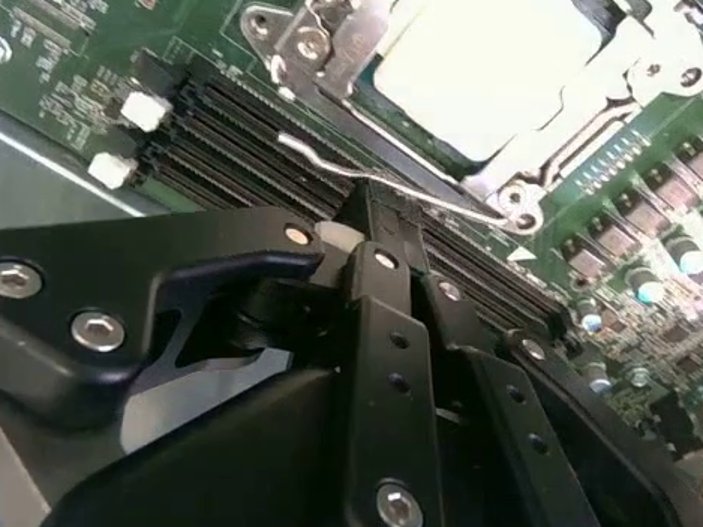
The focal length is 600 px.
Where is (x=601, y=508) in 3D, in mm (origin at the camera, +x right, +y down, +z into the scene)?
(41, 40, 99)

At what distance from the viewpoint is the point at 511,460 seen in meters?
0.082

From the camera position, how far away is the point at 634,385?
0.225 meters

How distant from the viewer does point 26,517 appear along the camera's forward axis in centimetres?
6.5

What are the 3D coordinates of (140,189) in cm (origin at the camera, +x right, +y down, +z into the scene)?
(-6.3, -2.2, 17.5)

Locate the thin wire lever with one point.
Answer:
(385, 178)

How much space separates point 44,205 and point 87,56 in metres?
0.043

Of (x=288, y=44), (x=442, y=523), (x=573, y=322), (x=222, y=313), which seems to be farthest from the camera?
(x=573, y=322)

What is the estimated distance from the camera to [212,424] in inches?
2.89

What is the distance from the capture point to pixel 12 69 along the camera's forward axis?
0.154 meters

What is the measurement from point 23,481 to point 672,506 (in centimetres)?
9.1

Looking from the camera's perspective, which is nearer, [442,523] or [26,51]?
[442,523]

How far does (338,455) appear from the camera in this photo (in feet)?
0.234

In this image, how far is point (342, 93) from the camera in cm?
14.9

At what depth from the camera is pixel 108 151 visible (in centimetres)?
15.2

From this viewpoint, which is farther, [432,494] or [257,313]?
[257,313]

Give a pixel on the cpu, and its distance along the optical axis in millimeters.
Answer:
(505, 42), 140 millimeters

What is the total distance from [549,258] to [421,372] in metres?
0.111

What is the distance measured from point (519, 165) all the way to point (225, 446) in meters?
0.120
